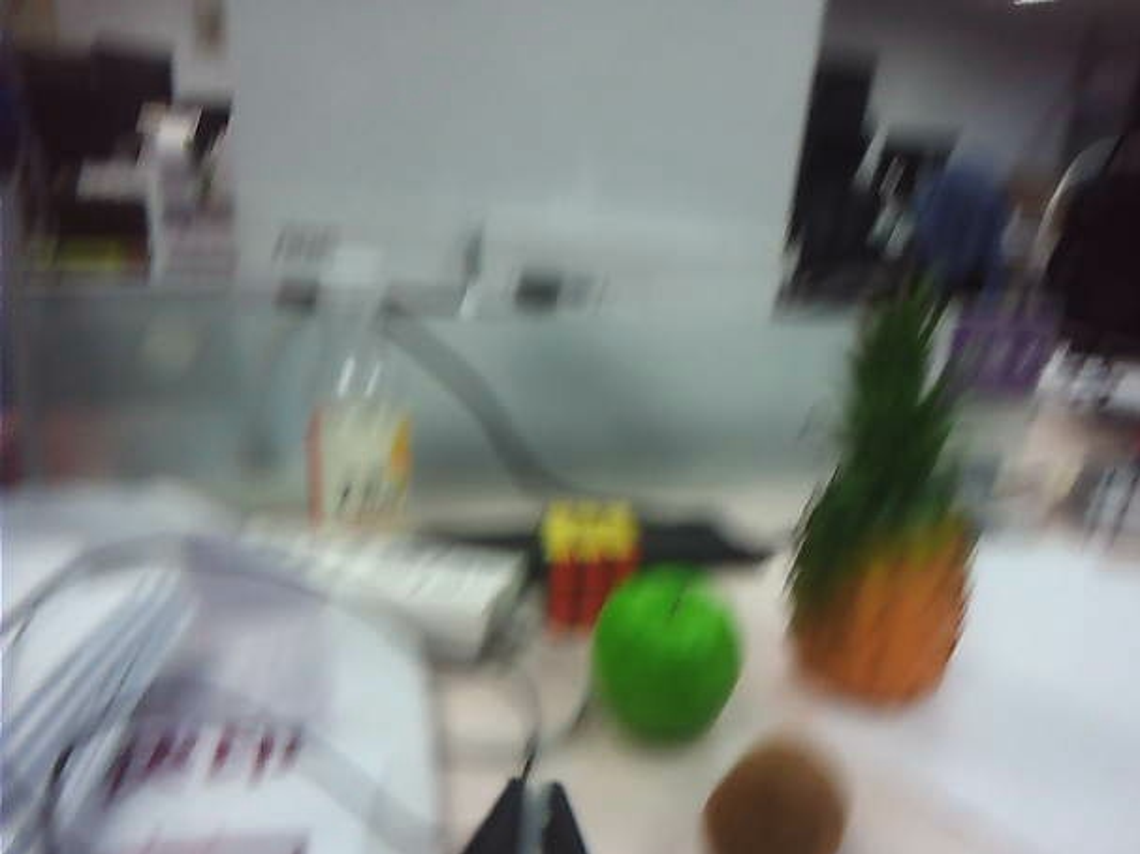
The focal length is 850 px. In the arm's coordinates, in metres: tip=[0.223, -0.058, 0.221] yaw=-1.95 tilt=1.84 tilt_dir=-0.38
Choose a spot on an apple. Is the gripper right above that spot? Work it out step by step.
Apple: pixel (666, 640)
Where the gripper would land: below the picture
Offset right in the picture: about 0.035 m
Offset up in the picture: about 0.300 m
Picture right, in the arm's axes = (cos(yaw), sin(yaw)) = (cos(-1.95), sin(-1.95)) = (-0.370, -0.929)
Picture up, in the arm's axes = (-sin(yaw), cos(yaw)) = (0.929, -0.370)
Move = offset right * picture right + offset up * picture up = 0.035 * (-0.370, -0.929) + 0.300 * (0.929, -0.370) = (0.266, -0.144) m
New position = tip + move = (0.223, -0.058) + (0.266, -0.144) = (0.489, -0.202) m
Distance to move = sqrt(0.266^2 + (-0.144)^2) = 0.302 m
Lined up (within 0.02 m)? 0.302 >= 0.02, so no
